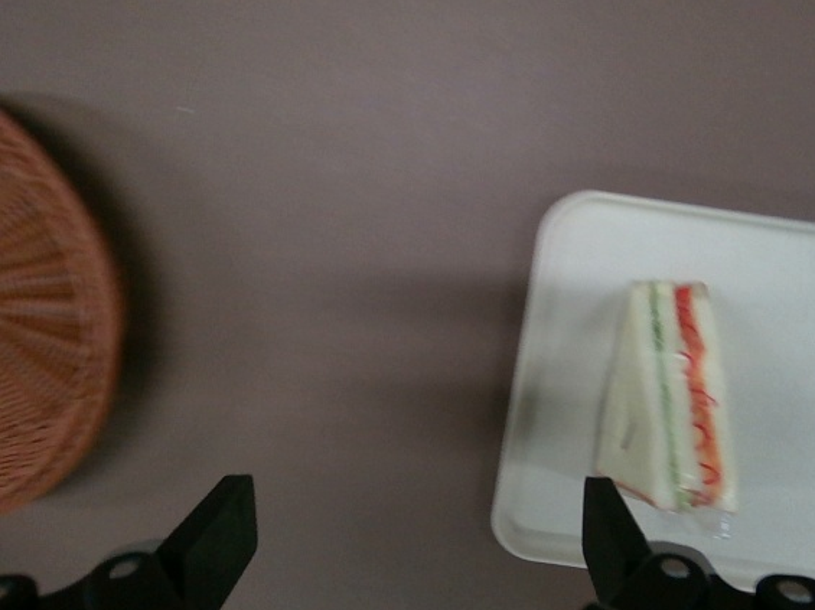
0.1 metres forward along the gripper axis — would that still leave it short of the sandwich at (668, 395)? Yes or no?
yes
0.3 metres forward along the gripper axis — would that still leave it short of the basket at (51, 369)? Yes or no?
no
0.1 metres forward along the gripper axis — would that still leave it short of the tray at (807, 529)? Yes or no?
yes
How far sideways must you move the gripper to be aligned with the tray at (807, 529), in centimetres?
right: 26.2 centimetres
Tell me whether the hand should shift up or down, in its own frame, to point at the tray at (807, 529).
down
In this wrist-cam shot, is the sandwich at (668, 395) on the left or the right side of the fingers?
right
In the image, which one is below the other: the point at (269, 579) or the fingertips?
the point at (269, 579)
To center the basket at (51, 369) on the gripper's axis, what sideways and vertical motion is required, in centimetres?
left: 27.6 centimetres, down: 3.0 centimetres
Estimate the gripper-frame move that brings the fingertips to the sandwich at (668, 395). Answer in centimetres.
right: 13.0 centimetres, down: 2.6 centimetres, forward: 15.6 centimetres
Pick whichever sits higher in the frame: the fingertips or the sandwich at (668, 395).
the sandwich at (668, 395)
